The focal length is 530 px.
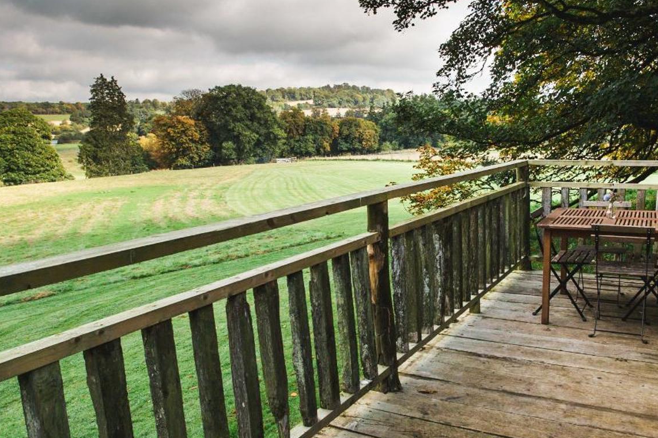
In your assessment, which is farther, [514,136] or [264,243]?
[264,243]

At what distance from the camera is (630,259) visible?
3.41 m

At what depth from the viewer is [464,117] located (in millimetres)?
9109

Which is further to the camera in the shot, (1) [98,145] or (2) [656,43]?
(1) [98,145]

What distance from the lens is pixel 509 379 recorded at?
2757mm

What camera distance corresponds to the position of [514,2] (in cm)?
754

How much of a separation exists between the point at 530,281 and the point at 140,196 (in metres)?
24.6

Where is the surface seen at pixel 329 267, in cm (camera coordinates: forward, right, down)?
(269, 1, 25)

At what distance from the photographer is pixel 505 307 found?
3.94 meters

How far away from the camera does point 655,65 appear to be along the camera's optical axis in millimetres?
6863

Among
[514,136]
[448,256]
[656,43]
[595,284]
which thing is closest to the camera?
[448,256]

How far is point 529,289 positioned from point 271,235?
17.4m

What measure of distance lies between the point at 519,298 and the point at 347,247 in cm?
238

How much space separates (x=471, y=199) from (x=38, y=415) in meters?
2.76

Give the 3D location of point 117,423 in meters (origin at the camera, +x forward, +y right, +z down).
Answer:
(1.44, -0.54, 0.54)

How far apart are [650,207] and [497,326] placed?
7383mm

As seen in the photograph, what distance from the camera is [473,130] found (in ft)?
29.4

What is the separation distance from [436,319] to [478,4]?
699cm

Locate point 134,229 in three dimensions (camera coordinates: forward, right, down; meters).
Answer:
(23.82, -8.05, 0.53)

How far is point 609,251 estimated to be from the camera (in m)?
3.33

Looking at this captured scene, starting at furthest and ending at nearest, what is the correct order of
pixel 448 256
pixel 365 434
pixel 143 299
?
1. pixel 143 299
2. pixel 448 256
3. pixel 365 434

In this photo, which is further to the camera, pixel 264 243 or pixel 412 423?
pixel 264 243

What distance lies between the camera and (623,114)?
21.3ft
